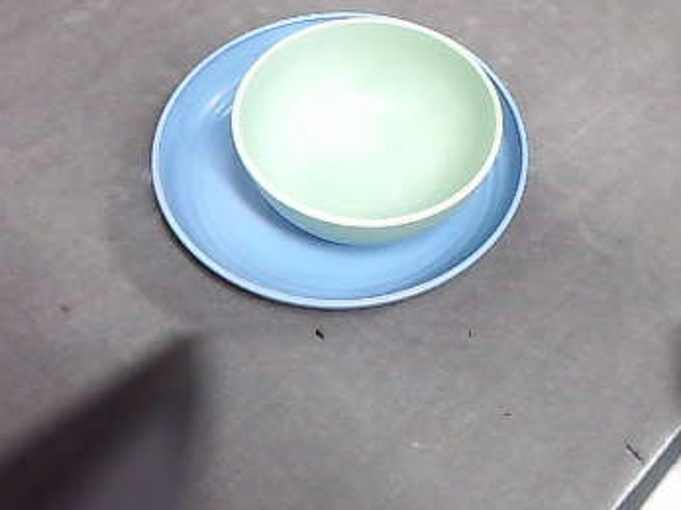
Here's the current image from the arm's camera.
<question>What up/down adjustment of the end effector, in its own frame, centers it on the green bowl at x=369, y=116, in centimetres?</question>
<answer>The up/down move of the end effector in its own frame that lines it up with the green bowl at x=369, y=116 is 9.9 cm down.</answer>
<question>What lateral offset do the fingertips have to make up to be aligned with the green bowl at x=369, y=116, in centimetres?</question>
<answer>4.7 cm to the left, more or less.</answer>
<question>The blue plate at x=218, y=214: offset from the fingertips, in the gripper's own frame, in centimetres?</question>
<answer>Go 12.2 cm to the left, 13.1 cm down and 32.1 cm forward.</answer>
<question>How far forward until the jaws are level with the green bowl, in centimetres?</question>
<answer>About 38.5 cm, forward only.</answer>
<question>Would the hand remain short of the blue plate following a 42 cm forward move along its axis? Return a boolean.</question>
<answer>false</answer>
